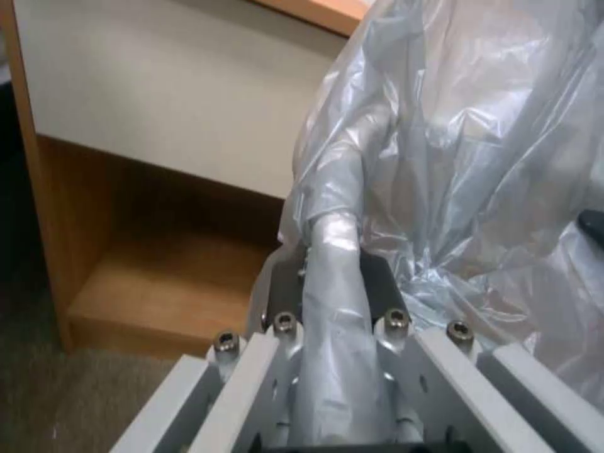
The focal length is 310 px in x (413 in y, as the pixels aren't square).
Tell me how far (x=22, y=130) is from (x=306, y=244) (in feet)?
1.18

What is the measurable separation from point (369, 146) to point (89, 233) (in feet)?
1.56

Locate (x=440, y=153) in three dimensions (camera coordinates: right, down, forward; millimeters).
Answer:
(72, -31, 161)

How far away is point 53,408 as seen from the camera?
42.0 cm

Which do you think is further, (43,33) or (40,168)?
(40,168)

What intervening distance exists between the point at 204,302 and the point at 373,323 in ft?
1.51

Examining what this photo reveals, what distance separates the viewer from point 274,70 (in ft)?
1.01

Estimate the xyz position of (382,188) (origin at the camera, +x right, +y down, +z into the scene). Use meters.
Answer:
(0.043, -0.017, 0.166)

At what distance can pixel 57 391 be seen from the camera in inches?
17.03

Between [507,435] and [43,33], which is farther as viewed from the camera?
[43,33]

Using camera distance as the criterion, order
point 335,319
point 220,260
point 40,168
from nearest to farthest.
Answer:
point 335,319 < point 40,168 < point 220,260

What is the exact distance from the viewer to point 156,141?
0.33m

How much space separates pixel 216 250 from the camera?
0.60 metres

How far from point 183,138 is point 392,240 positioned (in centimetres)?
25.4

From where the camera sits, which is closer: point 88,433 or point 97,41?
point 97,41

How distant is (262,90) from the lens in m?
0.32

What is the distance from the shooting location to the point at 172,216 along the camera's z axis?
63.0 centimetres

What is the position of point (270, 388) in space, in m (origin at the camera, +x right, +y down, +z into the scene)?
(-0.009, 0.032, 0.085)

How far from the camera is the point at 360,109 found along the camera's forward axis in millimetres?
157

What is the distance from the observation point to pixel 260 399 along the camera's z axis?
0.08m

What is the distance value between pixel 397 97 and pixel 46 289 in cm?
61.4

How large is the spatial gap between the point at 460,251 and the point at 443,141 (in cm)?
4.7

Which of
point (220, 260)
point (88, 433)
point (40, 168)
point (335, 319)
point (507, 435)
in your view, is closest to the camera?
point (507, 435)
